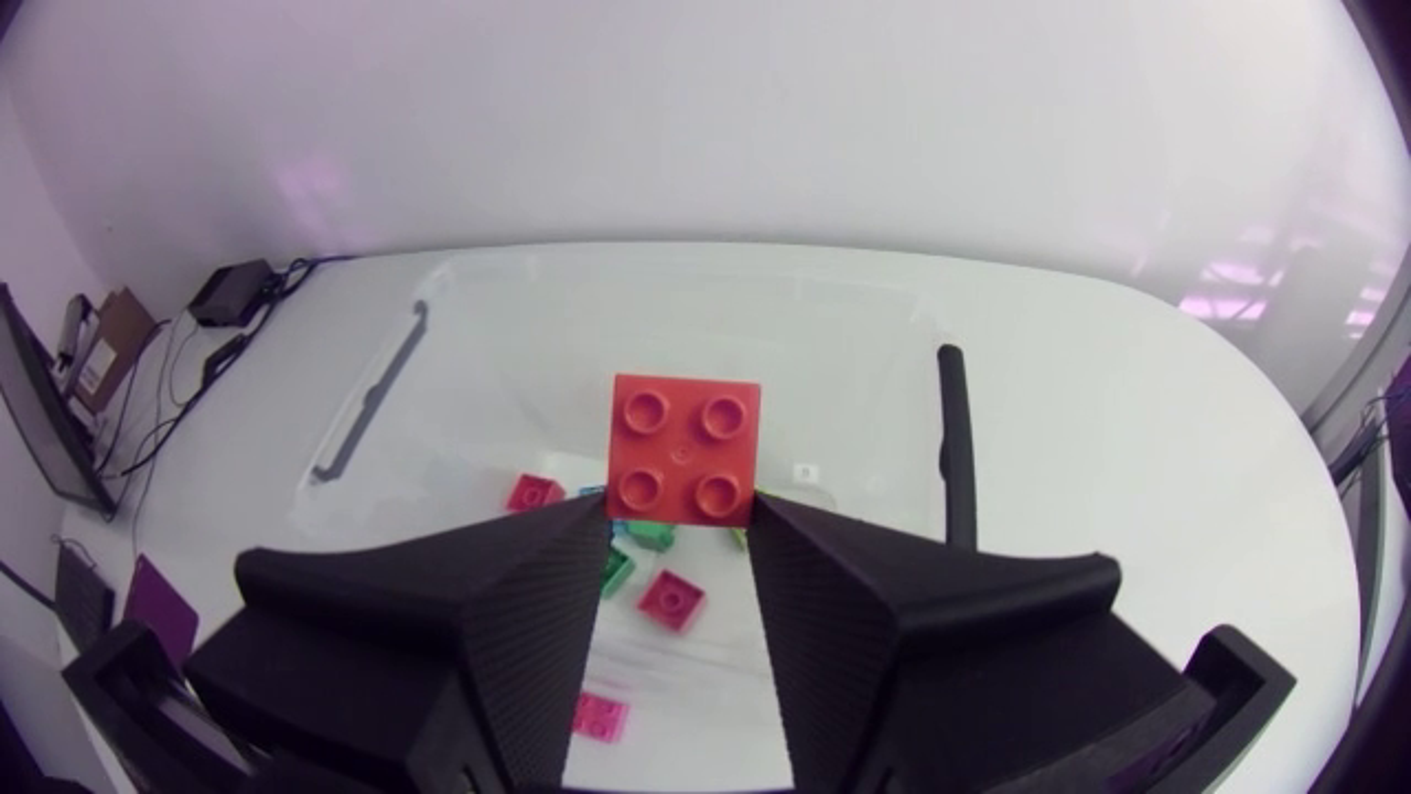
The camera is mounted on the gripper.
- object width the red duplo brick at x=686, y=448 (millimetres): 31
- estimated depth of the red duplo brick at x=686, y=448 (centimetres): 10.3
